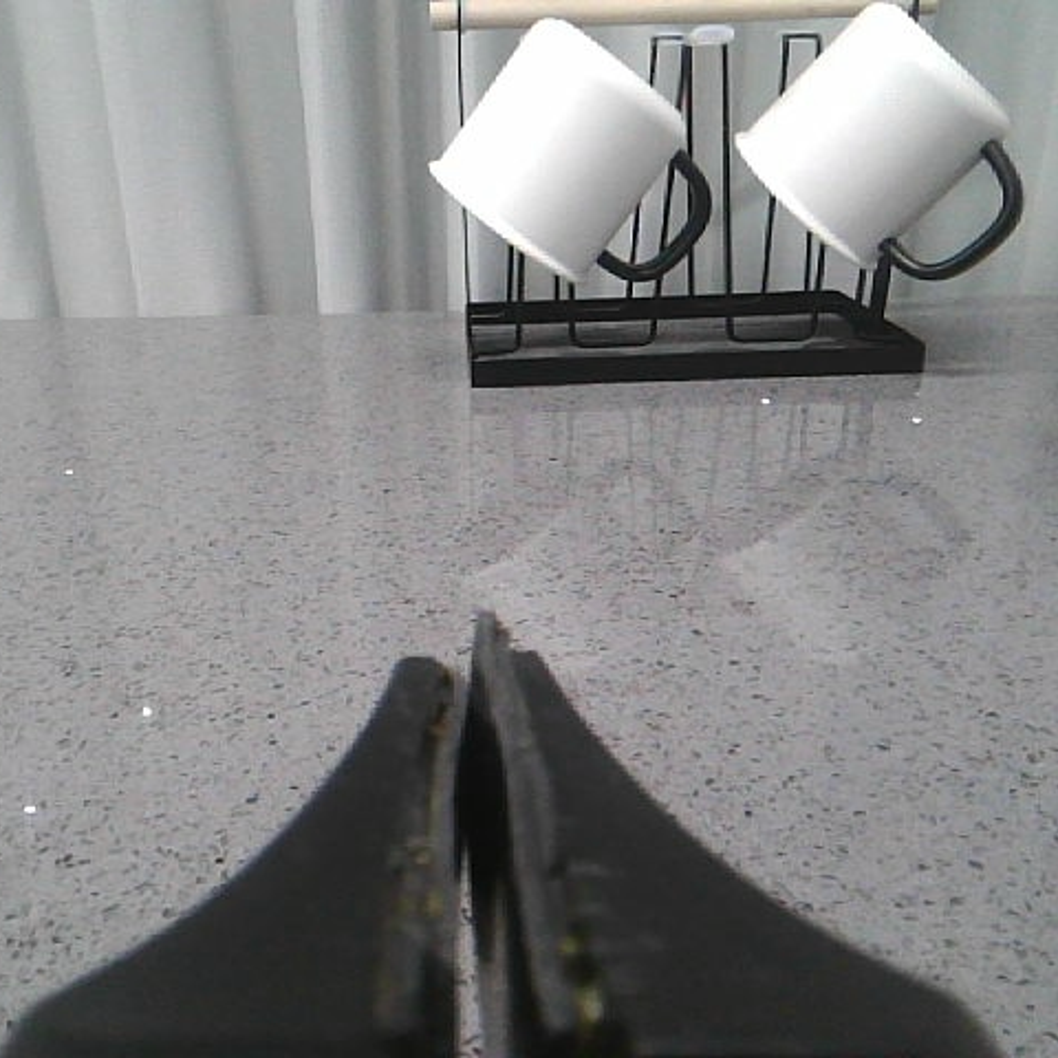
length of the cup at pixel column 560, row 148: 12 cm
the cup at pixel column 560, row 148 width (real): 9 cm
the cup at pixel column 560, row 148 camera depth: 48 cm
